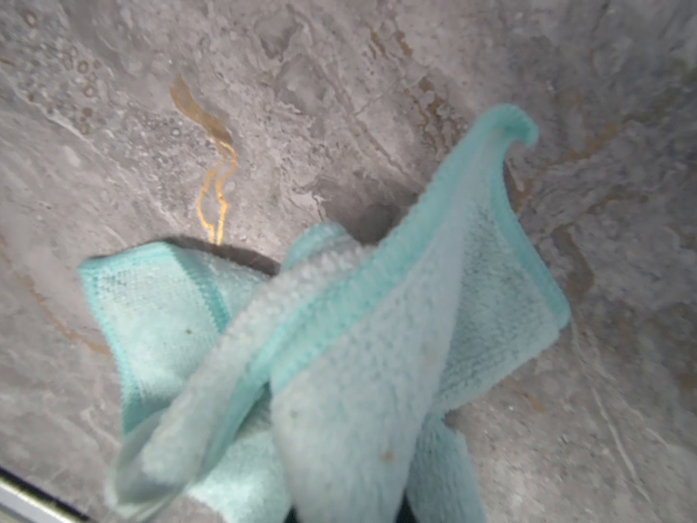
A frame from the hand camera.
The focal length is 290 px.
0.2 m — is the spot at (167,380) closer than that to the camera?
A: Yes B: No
A

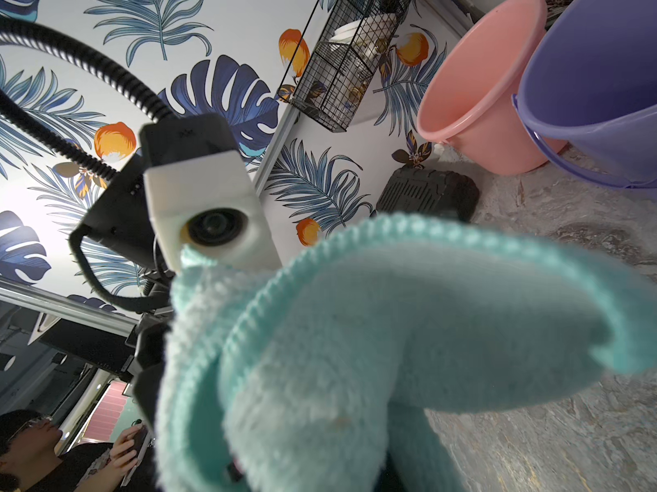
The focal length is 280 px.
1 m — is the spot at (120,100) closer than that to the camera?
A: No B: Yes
B

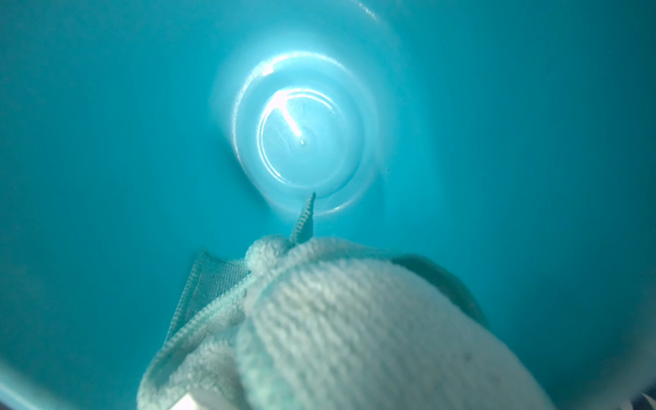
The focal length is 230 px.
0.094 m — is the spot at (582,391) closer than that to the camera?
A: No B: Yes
B

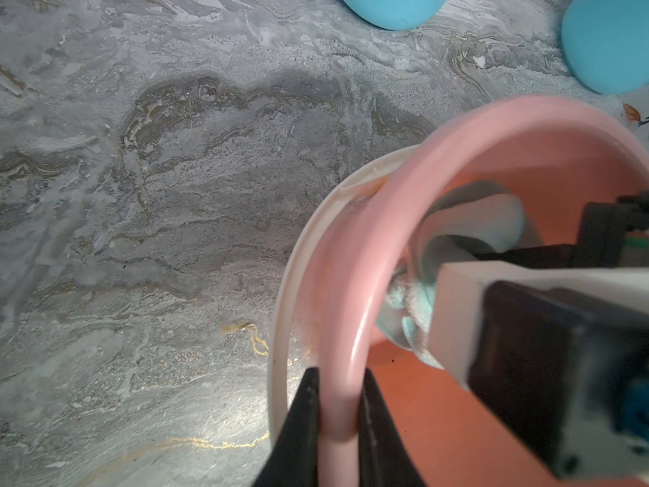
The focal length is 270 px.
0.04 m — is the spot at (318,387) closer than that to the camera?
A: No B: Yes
A

